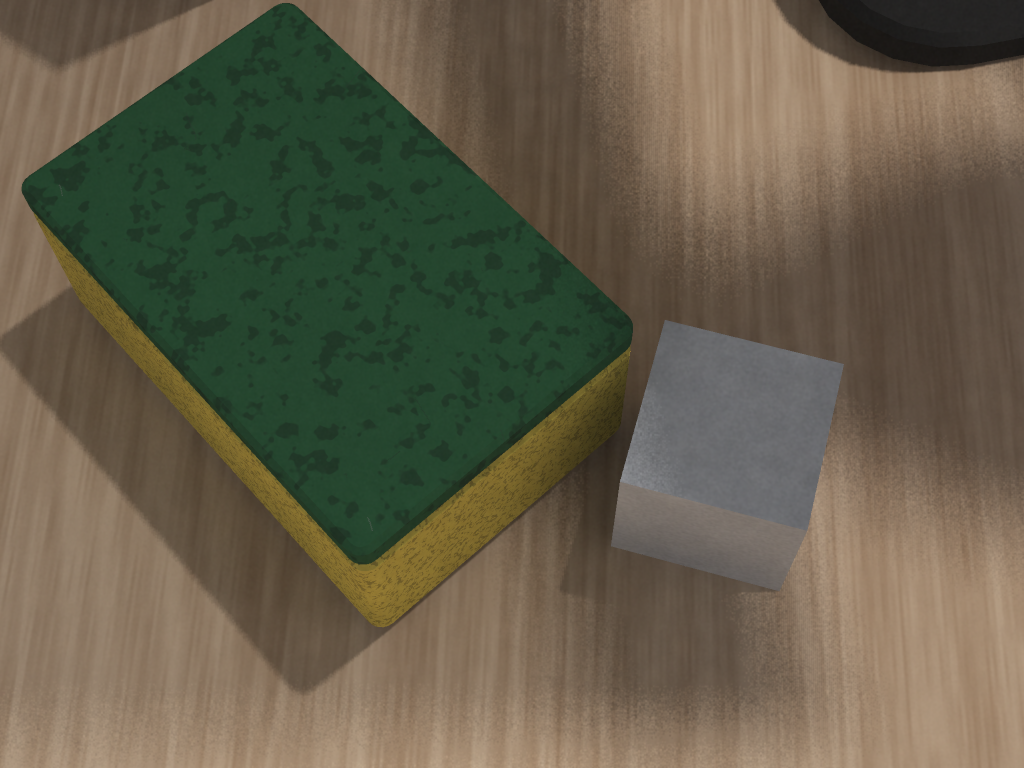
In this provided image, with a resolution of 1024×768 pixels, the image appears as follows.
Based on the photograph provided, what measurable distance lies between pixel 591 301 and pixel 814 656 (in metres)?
0.071

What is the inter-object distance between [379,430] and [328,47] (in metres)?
0.073

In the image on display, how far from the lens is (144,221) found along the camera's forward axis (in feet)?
0.833

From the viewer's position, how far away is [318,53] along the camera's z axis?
10.55 inches

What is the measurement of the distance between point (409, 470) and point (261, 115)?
70mm

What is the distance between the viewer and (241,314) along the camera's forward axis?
24.6 cm

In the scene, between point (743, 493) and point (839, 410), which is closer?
point (743, 493)

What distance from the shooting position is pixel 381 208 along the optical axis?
10.02 inches

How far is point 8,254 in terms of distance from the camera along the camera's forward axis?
29.6cm

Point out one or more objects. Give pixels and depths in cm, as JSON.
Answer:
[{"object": "block", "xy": [726, 455], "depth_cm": 24.5}]

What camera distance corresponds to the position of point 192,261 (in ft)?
0.822

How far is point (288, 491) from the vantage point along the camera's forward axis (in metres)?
0.238

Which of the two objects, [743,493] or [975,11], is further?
[975,11]

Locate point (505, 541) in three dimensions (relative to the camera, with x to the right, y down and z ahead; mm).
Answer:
(-1, 27, 271)

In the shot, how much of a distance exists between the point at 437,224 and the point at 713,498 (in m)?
0.062

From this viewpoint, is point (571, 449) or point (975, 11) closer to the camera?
point (571, 449)

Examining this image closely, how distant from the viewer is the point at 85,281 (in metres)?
0.266

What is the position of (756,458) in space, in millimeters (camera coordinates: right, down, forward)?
(38, 12, 245)
